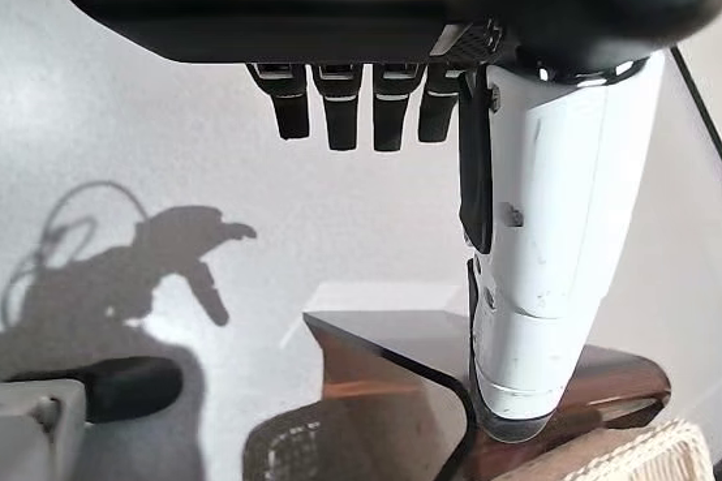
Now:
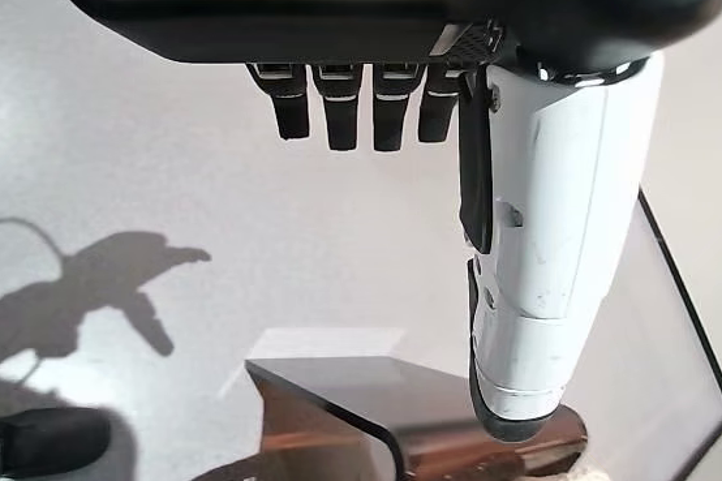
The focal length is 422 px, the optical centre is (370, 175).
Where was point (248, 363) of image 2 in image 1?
[306, 315]
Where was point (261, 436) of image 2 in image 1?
[322, 384]
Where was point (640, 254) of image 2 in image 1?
[712, 205]
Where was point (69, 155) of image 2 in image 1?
[122, 117]
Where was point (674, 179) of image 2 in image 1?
out of view
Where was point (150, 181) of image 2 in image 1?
[200, 141]
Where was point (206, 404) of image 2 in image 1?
[269, 354]
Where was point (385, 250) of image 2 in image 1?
[436, 205]
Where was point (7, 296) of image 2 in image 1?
[77, 253]
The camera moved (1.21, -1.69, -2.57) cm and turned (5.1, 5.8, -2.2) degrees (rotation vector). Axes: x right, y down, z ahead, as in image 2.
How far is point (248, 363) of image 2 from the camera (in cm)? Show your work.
Same point in image 1: (306, 315)
Lens distortion: small
With the camera's turn undone = (306, 315) rotated by (-5.1, -5.8, 2.2) degrees = (252, 358)
Disparity in y = 358 - 363 = -5 px, too small to triangulate
Depth by eye ≈ 62.6 cm
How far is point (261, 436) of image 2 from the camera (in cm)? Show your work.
Same point in image 1: (322, 384)
Lens distortion: small
With the camera's turn undone = (322, 384) rotated by (-5.1, -5.8, 2.2) degrees = (265, 435)
Disparity in x = 265 - 261 = 4 px, too small to triangulate
Depth by eye ≈ 60.1 cm
